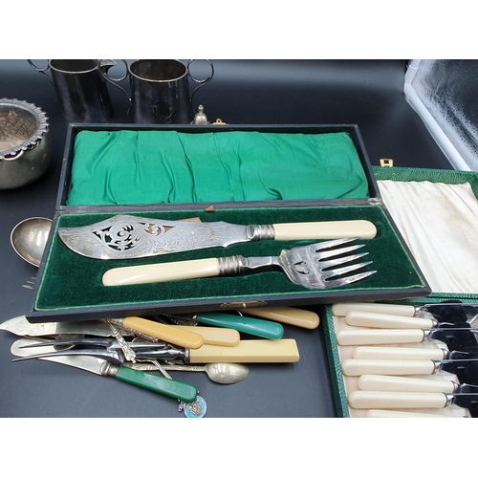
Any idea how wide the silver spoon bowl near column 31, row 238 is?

It's about 0.046 meters across.

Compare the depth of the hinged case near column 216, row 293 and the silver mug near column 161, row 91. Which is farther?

It would be the silver mug.

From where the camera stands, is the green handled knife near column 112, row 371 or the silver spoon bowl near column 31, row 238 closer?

Closer: the green handled knife

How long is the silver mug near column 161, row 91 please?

Looks like 0.113 meters.

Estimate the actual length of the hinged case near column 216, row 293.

Around 0.334 meters long.

